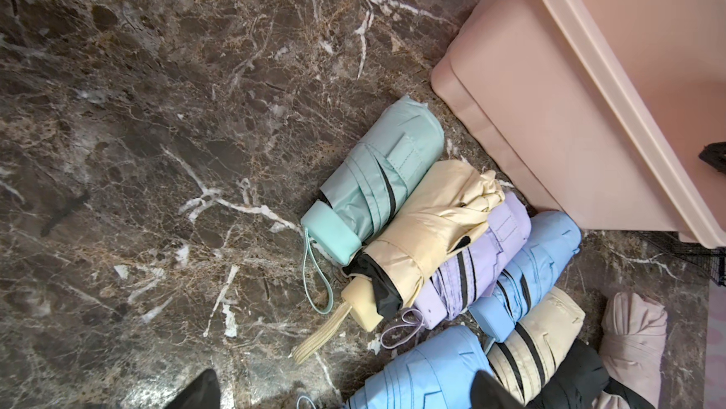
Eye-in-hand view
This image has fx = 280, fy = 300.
Ignoring sideways offset, the blue umbrella seen at (531, 273) is ahead of the fingertips along the tool axis by 18.2 cm.
Relative to the jaws, the side-to-side position of the blue umbrella seen at (531, 273) is 20.1 cm to the right.
